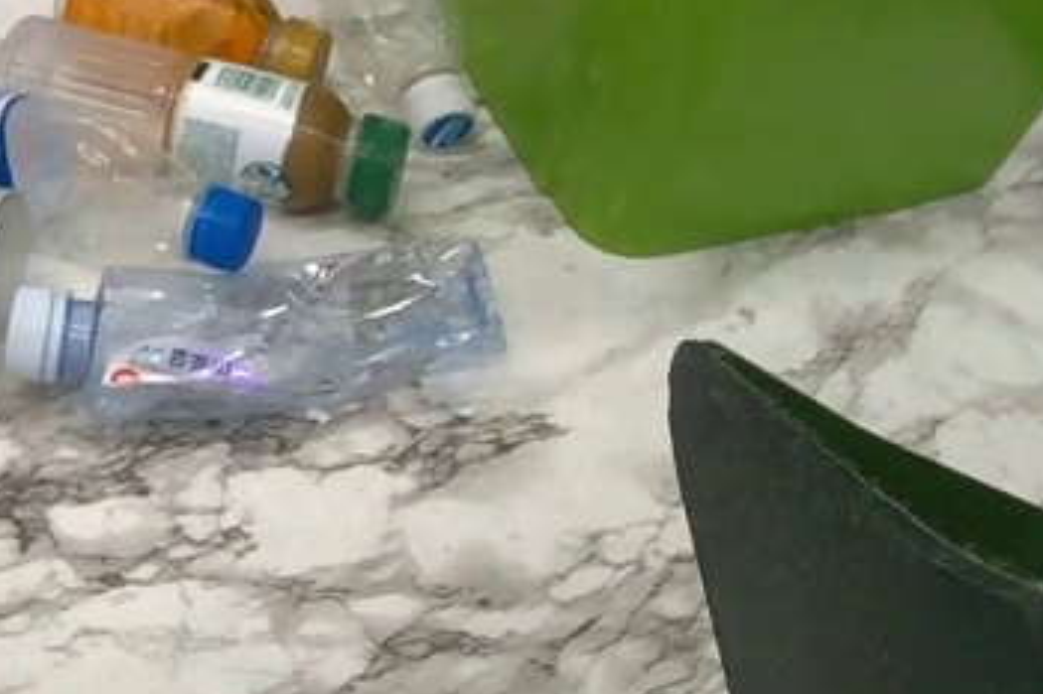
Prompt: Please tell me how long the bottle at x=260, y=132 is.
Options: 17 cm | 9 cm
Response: 17 cm

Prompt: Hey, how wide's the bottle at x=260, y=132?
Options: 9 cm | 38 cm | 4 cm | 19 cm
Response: 4 cm

